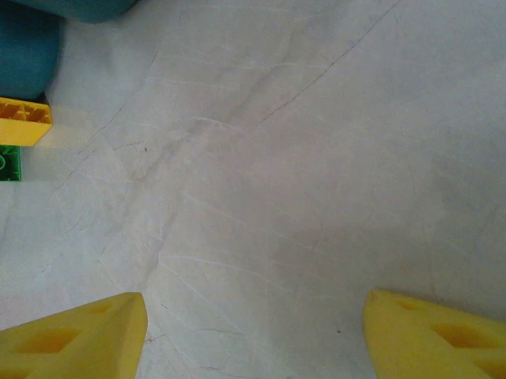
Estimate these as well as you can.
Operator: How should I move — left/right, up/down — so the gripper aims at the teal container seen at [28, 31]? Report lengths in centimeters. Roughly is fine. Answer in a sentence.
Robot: Translate 13 cm left and 8 cm up.
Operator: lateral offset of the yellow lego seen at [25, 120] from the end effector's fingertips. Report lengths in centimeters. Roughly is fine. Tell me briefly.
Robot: Maybe 15 cm left.
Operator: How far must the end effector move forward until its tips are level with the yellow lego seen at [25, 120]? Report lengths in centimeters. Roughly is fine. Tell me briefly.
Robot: 13 cm in the pointing direction.
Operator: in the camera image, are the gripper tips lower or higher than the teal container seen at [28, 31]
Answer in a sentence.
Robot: The gripper tips are lower in the camera image.
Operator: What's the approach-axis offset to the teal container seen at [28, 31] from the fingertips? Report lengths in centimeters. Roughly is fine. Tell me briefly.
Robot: About 13 cm, forward only.
